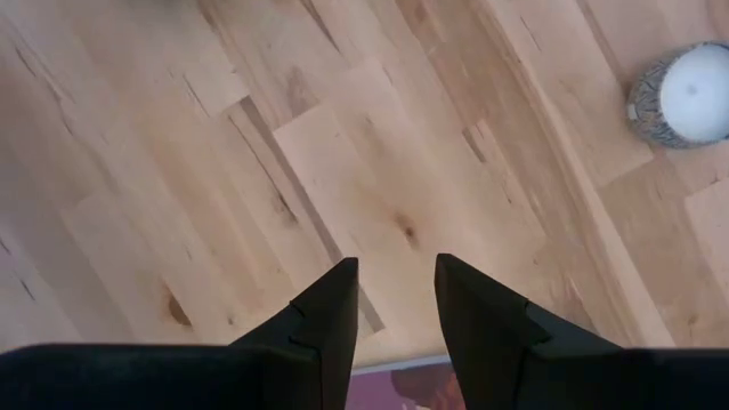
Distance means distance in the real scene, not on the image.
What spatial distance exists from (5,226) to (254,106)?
0.221 meters

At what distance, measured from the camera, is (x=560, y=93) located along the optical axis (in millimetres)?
249

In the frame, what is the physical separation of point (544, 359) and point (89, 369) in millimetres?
56

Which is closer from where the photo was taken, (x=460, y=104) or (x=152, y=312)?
(x=460, y=104)

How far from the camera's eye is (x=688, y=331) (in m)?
0.260

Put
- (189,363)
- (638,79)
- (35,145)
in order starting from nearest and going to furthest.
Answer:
(189,363), (638,79), (35,145)

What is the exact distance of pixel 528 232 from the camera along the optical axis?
10.26 inches

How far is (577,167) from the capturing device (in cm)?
25.4

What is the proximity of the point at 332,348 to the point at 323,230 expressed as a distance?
8.13 inches

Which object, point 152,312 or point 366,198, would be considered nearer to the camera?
point 366,198

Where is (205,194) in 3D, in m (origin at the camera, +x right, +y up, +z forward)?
(-0.117, 0.008, 0.274)

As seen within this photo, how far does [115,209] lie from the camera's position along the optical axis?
0.280 metres

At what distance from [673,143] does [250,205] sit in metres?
0.280

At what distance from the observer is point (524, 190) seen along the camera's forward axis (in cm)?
25.8

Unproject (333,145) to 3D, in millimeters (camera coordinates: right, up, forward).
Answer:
(-22, 42, 264)

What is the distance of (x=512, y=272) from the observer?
0.264 metres

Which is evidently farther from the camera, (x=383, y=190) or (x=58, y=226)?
(x=58, y=226)

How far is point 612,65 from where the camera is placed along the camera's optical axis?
0.245 metres

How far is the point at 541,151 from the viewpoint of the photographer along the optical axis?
0.254 meters

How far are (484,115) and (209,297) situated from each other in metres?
0.243

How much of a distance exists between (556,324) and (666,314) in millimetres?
275

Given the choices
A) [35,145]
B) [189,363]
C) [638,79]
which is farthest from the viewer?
[35,145]

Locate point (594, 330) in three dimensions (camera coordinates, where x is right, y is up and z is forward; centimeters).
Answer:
(16.8, -9.2, 26.4)
